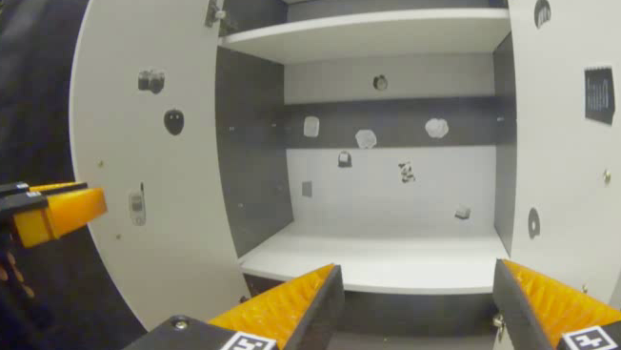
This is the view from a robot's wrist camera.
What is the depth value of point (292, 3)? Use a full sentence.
In camera coordinates, point (292, 3) has a depth of 0.606 metres.

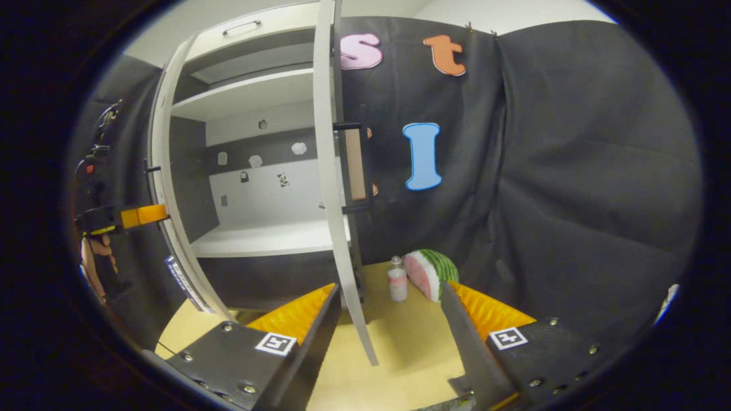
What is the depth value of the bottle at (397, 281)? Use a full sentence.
In camera coordinates, the bottle at (397, 281) has a depth of 0.694 metres.

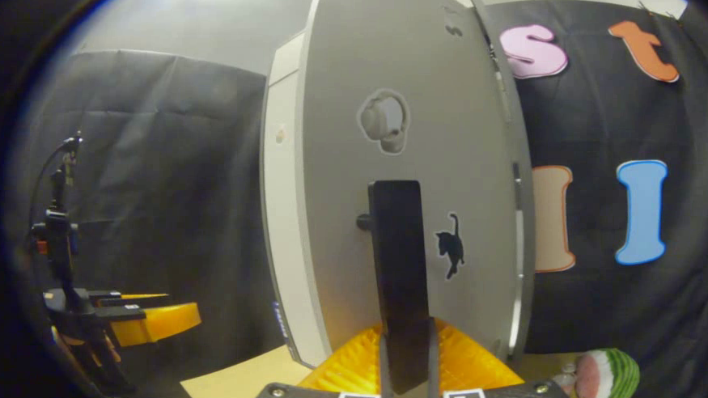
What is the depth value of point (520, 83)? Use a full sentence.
In camera coordinates, point (520, 83) has a depth of 0.489 metres.

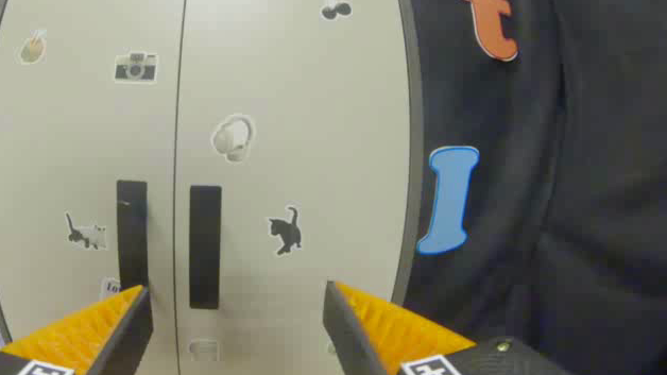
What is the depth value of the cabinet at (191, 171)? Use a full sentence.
In camera coordinates, the cabinet at (191, 171) has a depth of 0.298 metres.

